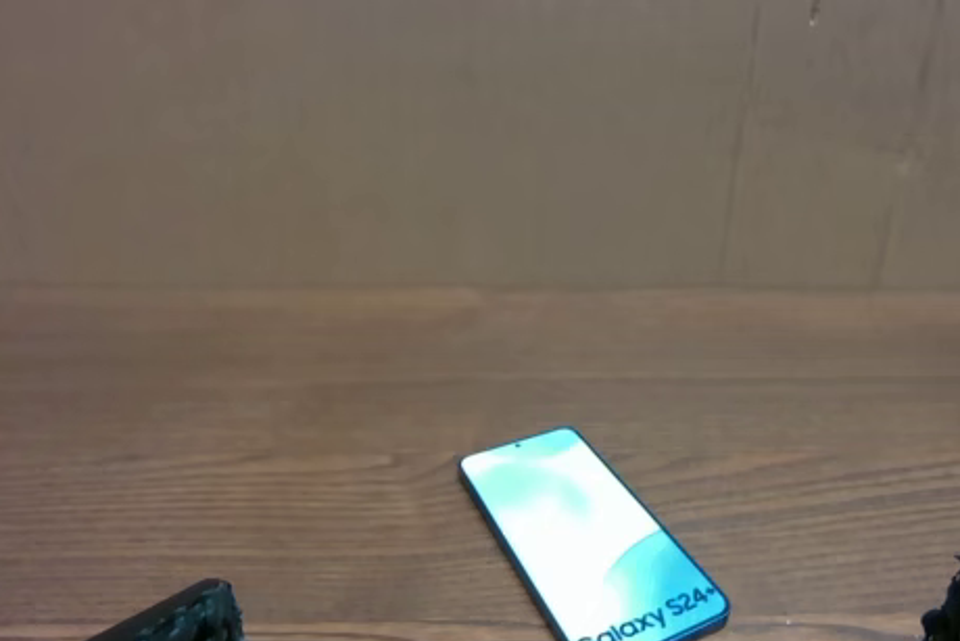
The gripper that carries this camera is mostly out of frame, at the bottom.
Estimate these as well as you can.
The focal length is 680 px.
What distance separates the phone from the camera?
Answer:
32.6 centimeters
Give me the side offset to the phone, measured from the fingertips.
Answer:
1.0 centimeters to the right
